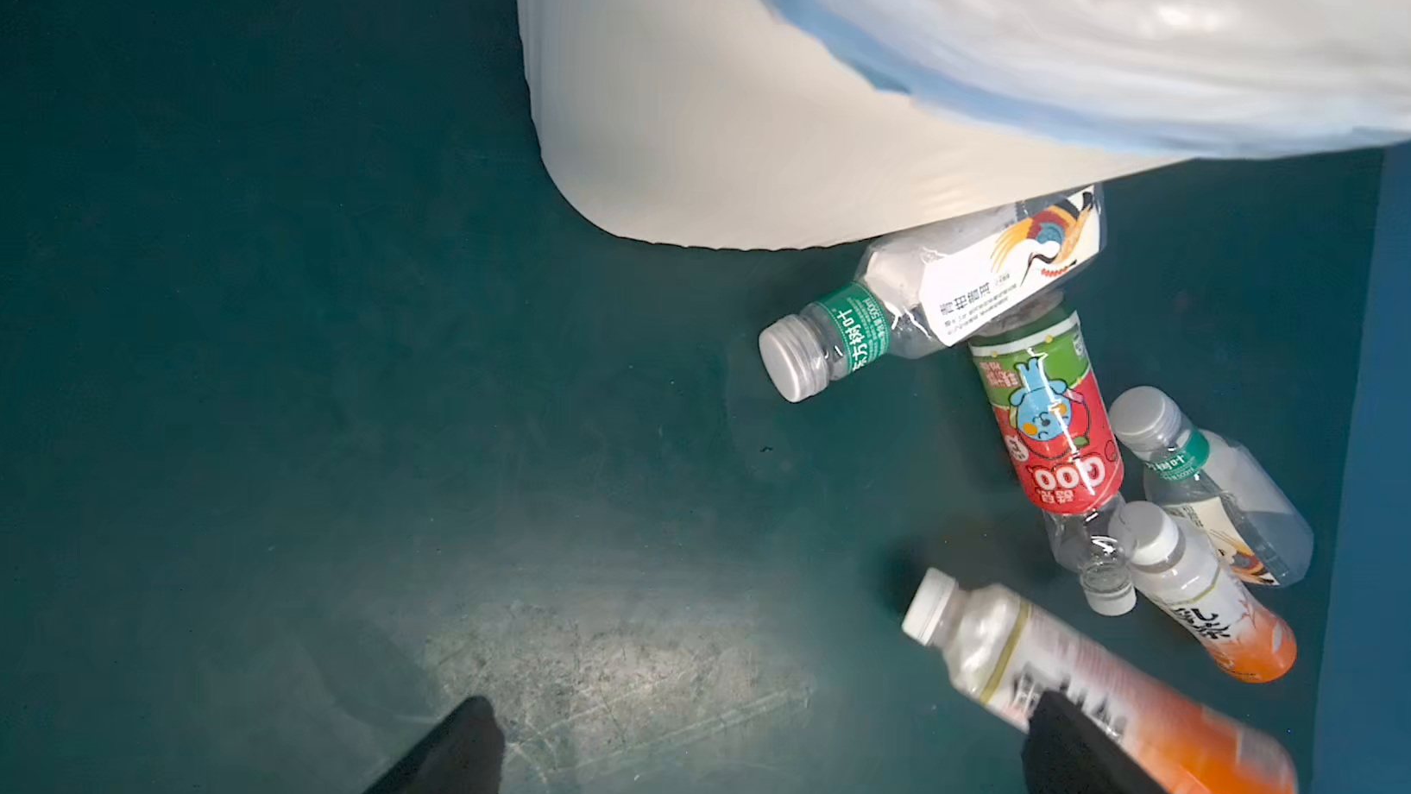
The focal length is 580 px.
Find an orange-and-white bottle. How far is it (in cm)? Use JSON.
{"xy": [1178, 570], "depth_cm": 39.8}
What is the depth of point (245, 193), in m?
0.23
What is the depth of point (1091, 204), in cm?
31.1
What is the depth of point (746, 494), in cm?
31.9
